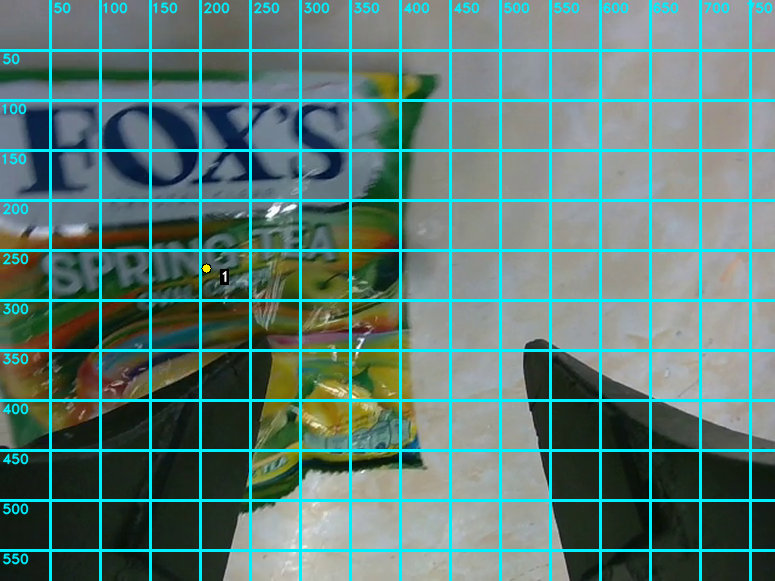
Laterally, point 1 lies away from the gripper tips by 5.2 cm left.
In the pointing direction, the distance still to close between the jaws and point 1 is 0.6 cm.
